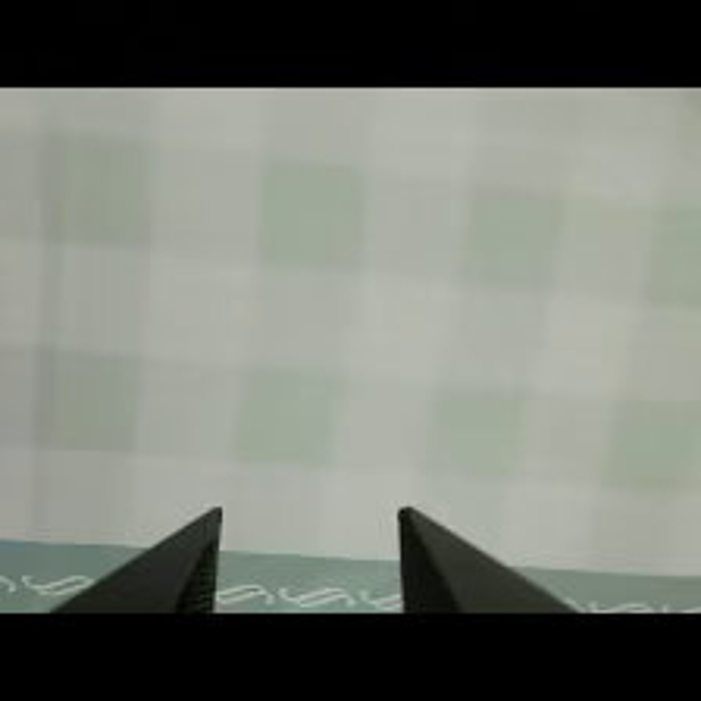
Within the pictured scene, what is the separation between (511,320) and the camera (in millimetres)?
302

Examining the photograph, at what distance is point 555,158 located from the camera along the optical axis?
0.286 meters

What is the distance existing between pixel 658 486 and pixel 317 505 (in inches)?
6.16

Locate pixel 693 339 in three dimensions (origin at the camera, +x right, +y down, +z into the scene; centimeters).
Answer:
(16.8, -2.2, 31.1)

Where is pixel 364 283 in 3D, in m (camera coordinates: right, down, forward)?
(0.024, -0.043, 0.288)

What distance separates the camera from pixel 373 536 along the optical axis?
0.316 metres

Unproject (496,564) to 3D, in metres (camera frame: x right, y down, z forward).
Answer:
(0.041, 0.038, 0.154)

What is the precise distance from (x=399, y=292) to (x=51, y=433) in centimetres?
15.1

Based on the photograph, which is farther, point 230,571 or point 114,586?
point 230,571

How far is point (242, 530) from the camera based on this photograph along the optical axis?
1.009 feet

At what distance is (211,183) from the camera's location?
10.69 inches

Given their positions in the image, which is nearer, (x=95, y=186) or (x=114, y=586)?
(x=114, y=586)

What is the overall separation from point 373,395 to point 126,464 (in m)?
0.106

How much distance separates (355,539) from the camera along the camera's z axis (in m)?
0.315

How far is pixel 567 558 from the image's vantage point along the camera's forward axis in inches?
12.97

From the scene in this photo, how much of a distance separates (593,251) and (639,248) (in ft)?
0.066

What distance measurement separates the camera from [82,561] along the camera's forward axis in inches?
11.90

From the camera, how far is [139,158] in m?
0.267

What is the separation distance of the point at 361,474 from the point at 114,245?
13.7 centimetres

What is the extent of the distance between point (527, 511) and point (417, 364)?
8.6 centimetres

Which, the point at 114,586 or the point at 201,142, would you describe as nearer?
the point at 114,586
